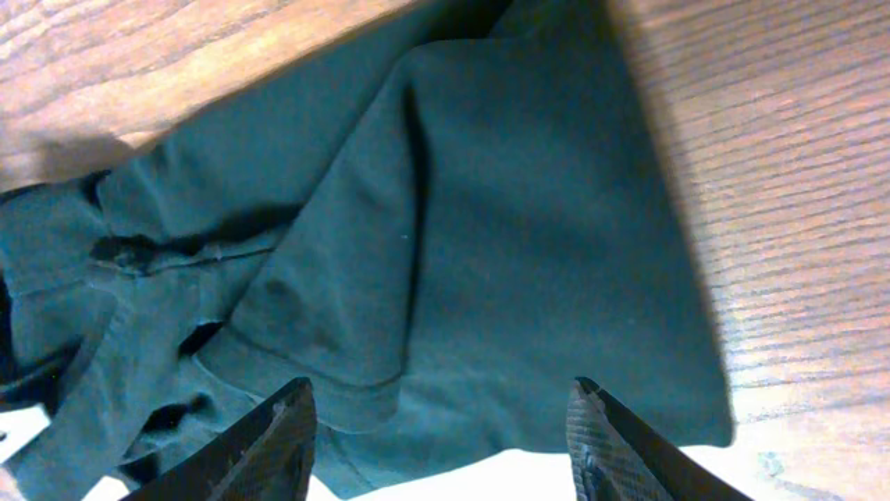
Operator: Along the line the hand is pointing, how far ahead of the fingertips does the dark fabric seen at (399, 217) lie (inches)? Number only.
Robot: 4.1
Operator: Gripper needs to face the dark fabric seen at (399, 217). What's the shift across and up/down (inches)? Number only. Positive means left and down.
Robot: (+0.7, -0.2)
